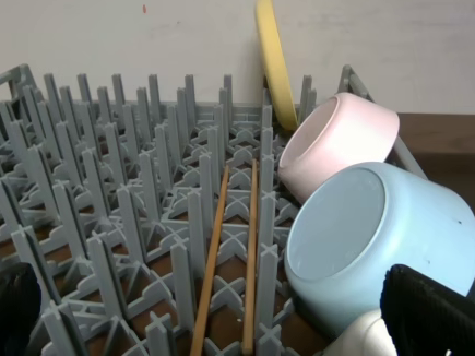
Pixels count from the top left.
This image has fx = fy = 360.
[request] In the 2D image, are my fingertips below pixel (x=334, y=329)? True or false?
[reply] false
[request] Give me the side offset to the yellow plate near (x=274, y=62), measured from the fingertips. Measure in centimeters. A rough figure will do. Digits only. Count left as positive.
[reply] -8
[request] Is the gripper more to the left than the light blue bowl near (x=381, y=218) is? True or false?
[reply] true
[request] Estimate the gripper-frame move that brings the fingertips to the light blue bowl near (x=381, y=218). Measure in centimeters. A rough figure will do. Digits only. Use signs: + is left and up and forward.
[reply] -10, -4, 9
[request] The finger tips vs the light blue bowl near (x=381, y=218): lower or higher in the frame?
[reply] lower
